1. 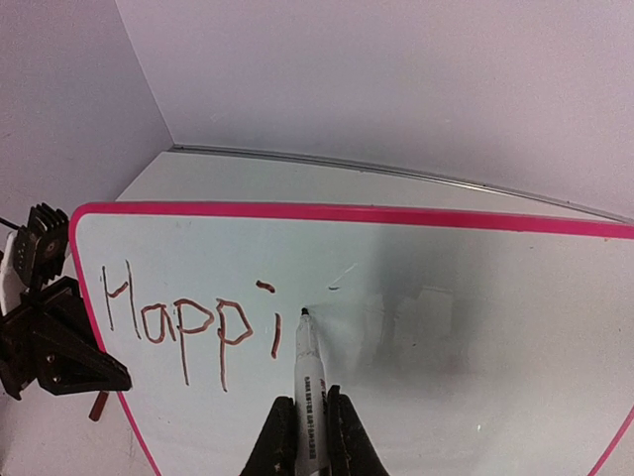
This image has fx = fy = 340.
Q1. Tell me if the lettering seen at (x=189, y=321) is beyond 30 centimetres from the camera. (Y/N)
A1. N.

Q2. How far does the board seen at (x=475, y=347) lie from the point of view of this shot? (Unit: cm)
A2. The camera is separated from the board seen at (x=475, y=347) by 13.4 centimetres.

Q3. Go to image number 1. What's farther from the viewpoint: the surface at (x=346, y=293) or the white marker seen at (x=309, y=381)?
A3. Of the surface at (x=346, y=293) and the white marker seen at (x=309, y=381), the one farther from the camera is the surface at (x=346, y=293).

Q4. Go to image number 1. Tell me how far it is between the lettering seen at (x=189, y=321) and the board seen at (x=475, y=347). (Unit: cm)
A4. The real-world distance between the lettering seen at (x=189, y=321) and the board seen at (x=475, y=347) is approximately 14.2 centimetres.

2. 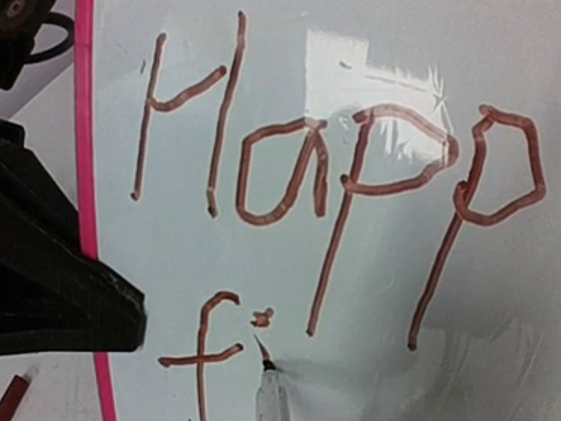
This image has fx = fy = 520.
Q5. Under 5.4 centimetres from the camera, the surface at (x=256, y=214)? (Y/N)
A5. N.

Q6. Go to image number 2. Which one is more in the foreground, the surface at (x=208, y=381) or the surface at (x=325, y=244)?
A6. Weighing the surface at (x=208, y=381) against the surface at (x=325, y=244) for camera distance, the nearer is the surface at (x=325, y=244).

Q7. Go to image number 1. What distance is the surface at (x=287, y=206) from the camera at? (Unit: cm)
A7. From where the picture was taken, the surface at (x=287, y=206) is about 13.9 centimetres away.

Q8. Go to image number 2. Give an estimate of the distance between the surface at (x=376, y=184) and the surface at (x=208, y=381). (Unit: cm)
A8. A string stretched from the surface at (x=376, y=184) to the surface at (x=208, y=381) would measure 8.1 centimetres.

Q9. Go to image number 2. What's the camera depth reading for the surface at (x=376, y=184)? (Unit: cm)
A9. From the look of it, the surface at (x=376, y=184) is 11.6 centimetres from the camera.

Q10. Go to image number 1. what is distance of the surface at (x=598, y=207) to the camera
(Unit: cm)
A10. The camera depth at the surface at (x=598, y=207) is 42.9 centimetres.

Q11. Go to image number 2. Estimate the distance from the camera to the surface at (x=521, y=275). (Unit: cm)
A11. Seen from the camera, the surface at (x=521, y=275) lies at a depth of 10.9 centimetres.

